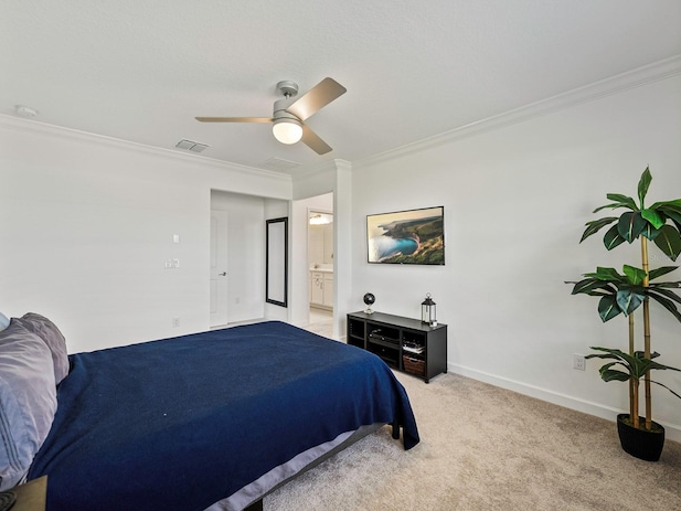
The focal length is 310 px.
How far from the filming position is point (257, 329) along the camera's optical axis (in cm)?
271

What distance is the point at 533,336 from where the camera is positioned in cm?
278

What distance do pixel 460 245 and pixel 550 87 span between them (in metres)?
1.51

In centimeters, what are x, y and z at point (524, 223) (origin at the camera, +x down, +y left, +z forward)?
(-29, -165, 284)

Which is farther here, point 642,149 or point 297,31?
point 642,149

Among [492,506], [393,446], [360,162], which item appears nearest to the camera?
[492,506]

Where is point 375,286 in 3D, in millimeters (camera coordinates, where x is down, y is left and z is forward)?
(410, -465, 4147)

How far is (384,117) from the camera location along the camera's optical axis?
2.97 metres

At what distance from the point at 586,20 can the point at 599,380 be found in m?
2.46

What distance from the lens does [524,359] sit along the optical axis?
112 inches

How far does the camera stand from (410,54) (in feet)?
6.72

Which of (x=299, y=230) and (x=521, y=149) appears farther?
(x=299, y=230)

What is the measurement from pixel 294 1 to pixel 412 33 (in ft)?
2.31

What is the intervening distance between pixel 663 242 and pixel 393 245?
2.41m

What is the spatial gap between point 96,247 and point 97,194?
23.0 inches

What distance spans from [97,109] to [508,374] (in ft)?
14.6

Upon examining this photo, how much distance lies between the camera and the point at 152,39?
6.18ft

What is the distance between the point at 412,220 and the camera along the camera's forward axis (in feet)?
12.2

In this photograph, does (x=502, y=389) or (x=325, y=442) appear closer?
(x=325, y=442)

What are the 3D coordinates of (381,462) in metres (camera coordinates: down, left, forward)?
(1.28, -0.25, 1.93)

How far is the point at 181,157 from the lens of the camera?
3983 mm

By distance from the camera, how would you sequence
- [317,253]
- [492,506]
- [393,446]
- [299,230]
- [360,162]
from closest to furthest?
[492,506] < [393,446] < [360,162] < [299,230] < [317,253]

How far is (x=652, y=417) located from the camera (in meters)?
2.23
